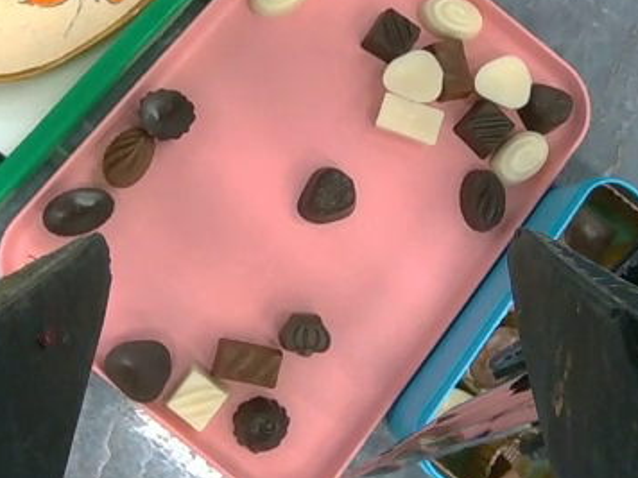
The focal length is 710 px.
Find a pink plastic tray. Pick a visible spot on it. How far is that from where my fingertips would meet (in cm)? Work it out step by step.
Where the fingertips would meet: pixel (308, 250), depth ≈ 14.9 cm
Pink plastic tray: pixel (217, 258), depth ≈ 39.1 cm
Forward = object depth − fingertip depth = 39.1 − 14.9 = 24.2 cm
Right of the fingertips ≈ -5.3 cm
Down from the fingertips ≈ 3.5 cm
Total distance = √(forward² + right² + down²) = √(24.2² + (-5.3)² + 3.5²) = 25.0 cm
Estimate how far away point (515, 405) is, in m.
0.157
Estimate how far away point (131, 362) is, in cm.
35.9
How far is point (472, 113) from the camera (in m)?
0.415
